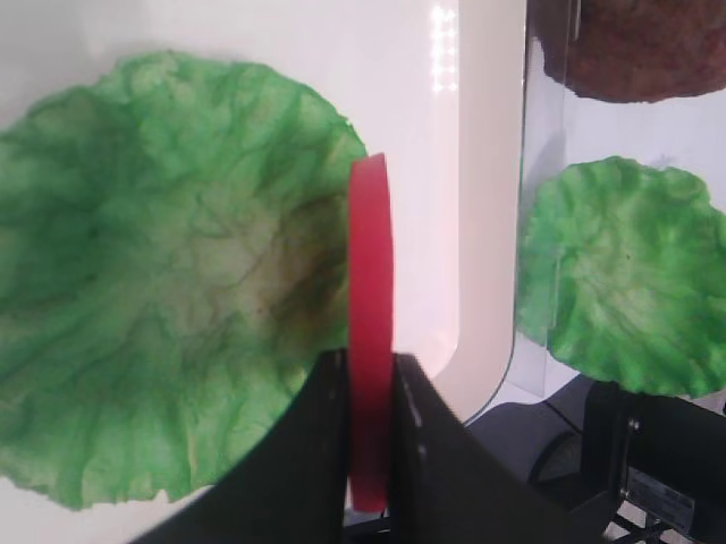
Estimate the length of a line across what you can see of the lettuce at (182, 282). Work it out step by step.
Actual size ≈ 11.8 cm
Opposite edges: (182, 54), (182, 496)
Apparent size = 496 - 54 = 442 px
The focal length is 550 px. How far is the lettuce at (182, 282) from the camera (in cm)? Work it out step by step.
Depth = focal length * actual size / apparent size = 550 * 11.8 / 442 = 14.7 cm
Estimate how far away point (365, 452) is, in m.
0.11
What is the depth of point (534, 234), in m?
0.27
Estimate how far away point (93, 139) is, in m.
0.12
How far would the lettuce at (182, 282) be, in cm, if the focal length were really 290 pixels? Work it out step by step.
Depth = focal length * actual size / apparent size = 290 * 11.8 / 442 = 7.7 cm
